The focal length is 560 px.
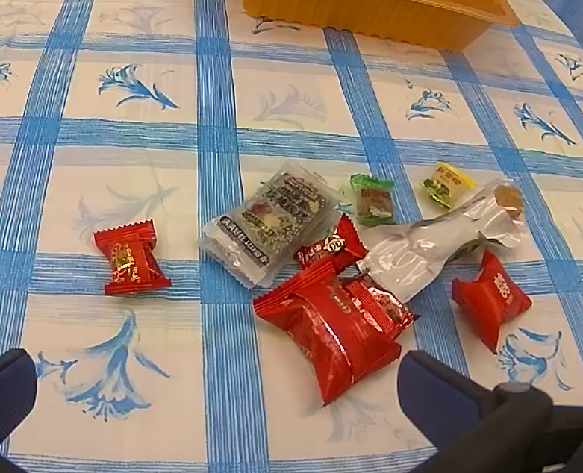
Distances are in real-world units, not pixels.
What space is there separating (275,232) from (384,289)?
0.217 ft

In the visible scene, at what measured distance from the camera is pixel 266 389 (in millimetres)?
265

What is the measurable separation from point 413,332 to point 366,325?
0.052m

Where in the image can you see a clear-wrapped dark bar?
(275, 222)

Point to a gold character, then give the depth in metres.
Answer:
(502, 282), 0.306 metres

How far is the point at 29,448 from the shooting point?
8.60 inches

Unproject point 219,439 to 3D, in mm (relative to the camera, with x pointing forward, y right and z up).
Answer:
(244, -31, -94)

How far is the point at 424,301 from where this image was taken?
12.56 inches

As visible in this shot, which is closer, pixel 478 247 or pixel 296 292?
pixel 296 292

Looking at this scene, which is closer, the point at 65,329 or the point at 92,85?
the point at 65,329

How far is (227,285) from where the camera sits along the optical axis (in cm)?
29.7

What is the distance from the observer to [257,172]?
0.354m

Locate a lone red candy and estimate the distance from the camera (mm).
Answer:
[131,263], 271 mm

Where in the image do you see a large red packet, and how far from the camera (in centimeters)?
[331, 330], 26.1 centimeters

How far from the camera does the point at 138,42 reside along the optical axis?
0.415m

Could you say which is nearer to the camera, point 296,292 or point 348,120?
point 296,292

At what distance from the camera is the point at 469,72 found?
0.491 m

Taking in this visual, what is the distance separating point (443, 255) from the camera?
0.313 metres

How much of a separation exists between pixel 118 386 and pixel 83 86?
22.8 cm

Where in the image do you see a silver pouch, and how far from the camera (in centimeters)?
(428, 248), 31.6 centimeters

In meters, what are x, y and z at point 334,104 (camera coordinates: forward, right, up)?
(0.416, 0.034, 0.100)

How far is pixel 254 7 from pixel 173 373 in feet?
1.092
